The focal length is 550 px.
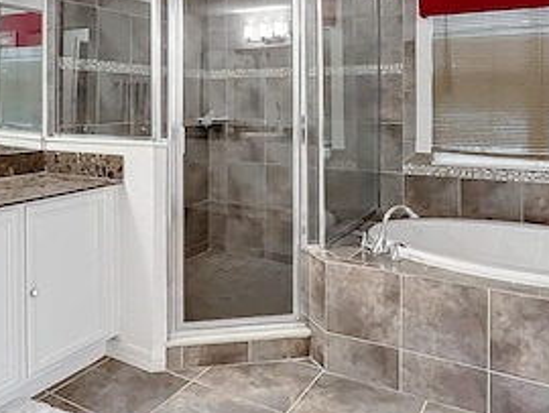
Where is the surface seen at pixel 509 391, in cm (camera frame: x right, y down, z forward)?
(86, 67, 252)

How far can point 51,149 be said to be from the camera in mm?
2754

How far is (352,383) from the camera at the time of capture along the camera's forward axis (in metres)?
2.73

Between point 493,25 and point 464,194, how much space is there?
3.33 ft

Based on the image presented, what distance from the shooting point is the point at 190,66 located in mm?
2699

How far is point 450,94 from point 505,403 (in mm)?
1774

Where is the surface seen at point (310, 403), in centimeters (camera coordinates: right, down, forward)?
(11, 78, 253)

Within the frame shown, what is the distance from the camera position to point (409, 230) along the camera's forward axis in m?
3.52

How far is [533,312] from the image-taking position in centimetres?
244

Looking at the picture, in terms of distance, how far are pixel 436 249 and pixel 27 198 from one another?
2.36 metres

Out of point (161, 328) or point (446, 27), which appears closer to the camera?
point (161, 328)

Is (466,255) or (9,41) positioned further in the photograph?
(466,255)

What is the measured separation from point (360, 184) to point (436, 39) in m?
1.02

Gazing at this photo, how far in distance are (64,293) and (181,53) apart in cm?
125

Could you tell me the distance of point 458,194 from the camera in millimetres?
3602

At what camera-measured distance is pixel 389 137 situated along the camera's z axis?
3.73 m

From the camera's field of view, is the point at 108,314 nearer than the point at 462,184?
Yes

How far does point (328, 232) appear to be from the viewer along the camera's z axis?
3045mm

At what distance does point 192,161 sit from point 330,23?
1.08m

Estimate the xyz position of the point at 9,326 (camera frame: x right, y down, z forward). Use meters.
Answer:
(-1.06, 0.47, 2.14)

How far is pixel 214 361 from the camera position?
9.13ft
